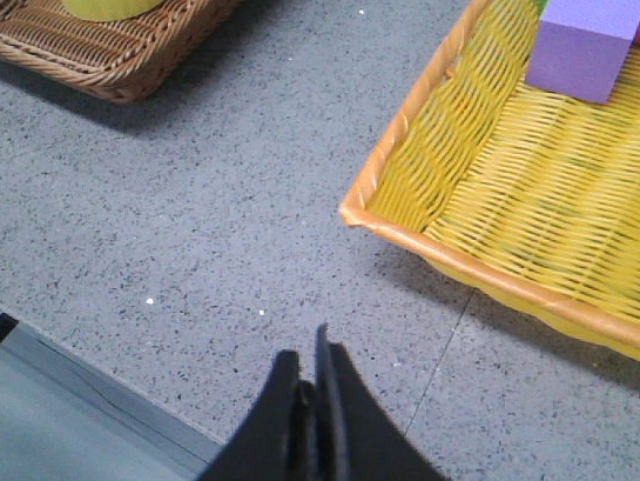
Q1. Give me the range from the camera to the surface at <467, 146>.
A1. 39.8 cm

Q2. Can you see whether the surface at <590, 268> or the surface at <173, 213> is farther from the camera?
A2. the surface at <173, 213>

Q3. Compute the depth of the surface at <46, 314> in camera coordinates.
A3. 36.8 cm

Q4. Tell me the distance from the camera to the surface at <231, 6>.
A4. 50.3 cm

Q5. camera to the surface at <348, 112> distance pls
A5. 45.1 cm

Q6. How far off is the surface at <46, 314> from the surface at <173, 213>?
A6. 10.5 cm

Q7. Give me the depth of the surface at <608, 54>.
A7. 39.0 cm

